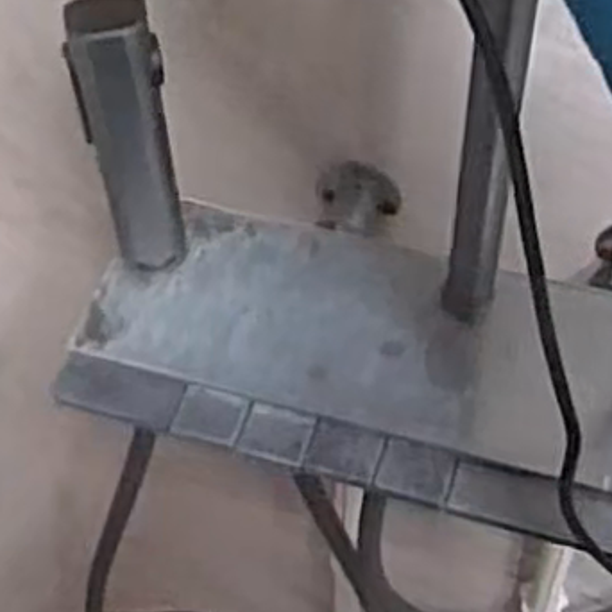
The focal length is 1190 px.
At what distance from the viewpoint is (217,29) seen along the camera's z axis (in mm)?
587

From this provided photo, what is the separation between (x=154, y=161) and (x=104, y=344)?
0.304 feet

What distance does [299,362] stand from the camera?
55.6 centimetres

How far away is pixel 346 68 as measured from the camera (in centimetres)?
59.0

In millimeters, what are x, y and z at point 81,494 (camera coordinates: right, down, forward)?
(-209, 175, 1098)

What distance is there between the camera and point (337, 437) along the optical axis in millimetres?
533

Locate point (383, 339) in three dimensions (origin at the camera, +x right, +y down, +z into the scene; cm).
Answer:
(3.6, 1.5, 56.0)

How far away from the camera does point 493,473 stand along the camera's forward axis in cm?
51.6

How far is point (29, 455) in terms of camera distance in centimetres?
100.0

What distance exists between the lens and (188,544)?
44.01 inches

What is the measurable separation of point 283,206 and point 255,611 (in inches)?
22.25

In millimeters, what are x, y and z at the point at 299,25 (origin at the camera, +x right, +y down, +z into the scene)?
(-3, -135, 574)

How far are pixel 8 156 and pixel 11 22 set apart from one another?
106 mm

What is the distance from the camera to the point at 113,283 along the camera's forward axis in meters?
0.588

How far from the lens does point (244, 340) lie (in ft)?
1.856

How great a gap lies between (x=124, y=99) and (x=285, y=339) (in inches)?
5.45

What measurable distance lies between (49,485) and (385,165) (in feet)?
1.771

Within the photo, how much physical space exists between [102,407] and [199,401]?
0.045 m
